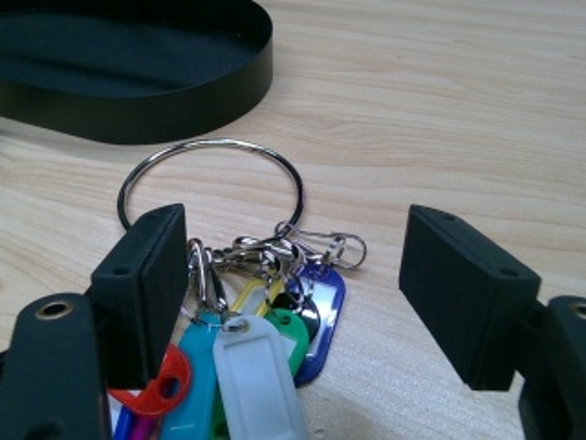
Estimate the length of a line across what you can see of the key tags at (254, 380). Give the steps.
True size: about 2.1 cm
Edges: (221, 388), (291, 373)
Apparent size = sqrt((291 - 221)^2 + (388 - 373)^2) = 72 px
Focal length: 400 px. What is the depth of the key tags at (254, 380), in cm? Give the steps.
Distance from the camera = focal length * true size / apparent size = 400 * 2.1 / 72 = 11.7 cm
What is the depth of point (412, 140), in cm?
21.7
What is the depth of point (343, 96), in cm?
24.9
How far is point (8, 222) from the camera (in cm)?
18.4
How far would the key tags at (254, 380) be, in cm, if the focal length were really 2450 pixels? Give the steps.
Distance from the camera = focal length * true size / apparent size = 2450 * 2.1 / 72 = 71.5 cm
